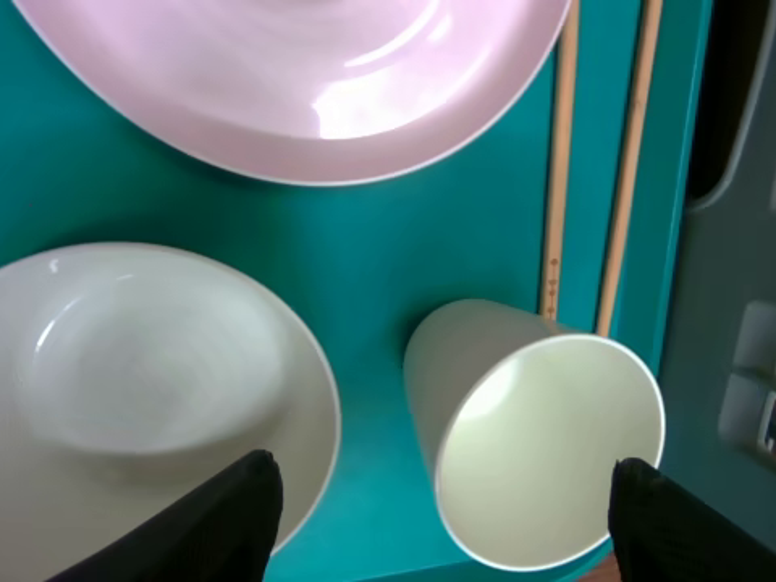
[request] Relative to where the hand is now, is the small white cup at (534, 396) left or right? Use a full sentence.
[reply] In this image, the small white cup at (534, 396) sits on the gripper's right.
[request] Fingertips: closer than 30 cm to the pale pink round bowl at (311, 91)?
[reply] Yes
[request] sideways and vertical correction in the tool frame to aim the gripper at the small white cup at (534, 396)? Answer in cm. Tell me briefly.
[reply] Move the gripper 3.7 cm right and 6.3 cm down.
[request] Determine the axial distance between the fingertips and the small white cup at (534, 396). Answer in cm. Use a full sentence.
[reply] Along where the gripper points, the separation between its tips and the small white cup at (534, 396) is 10.7 cm.
